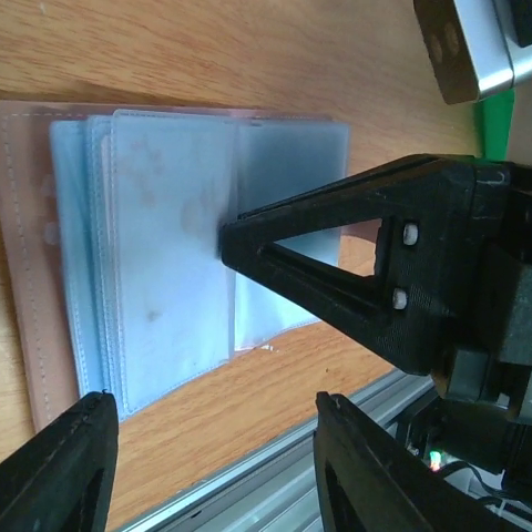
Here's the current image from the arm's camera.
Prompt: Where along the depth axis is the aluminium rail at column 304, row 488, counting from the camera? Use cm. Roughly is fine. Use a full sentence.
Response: The depth of the aluminium rail at column 304, row 488 is 27 cm.

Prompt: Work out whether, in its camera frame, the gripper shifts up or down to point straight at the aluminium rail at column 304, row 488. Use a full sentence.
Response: For the jaws to point directly at the aluminium rail at column 304, row 488, the camera frame direction is down.

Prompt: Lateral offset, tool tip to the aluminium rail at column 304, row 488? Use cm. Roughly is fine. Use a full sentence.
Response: The sideways correction needed to align the end effector with the aluminium rail at column 304, row 488 is 6 cm to the right.

